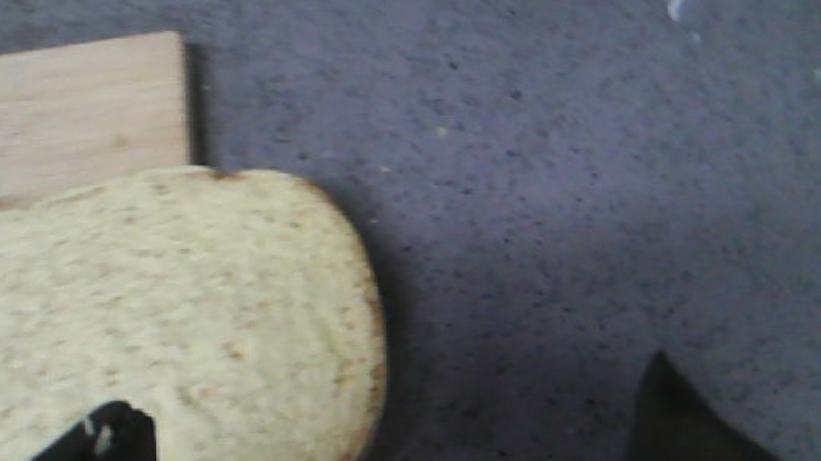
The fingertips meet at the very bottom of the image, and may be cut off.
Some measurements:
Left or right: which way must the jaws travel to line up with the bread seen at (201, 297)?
Left.
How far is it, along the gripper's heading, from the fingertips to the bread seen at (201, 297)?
Roughly 116 mm.
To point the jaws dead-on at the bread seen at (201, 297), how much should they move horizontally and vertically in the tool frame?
Left by 57 mm; down by 28 mm.
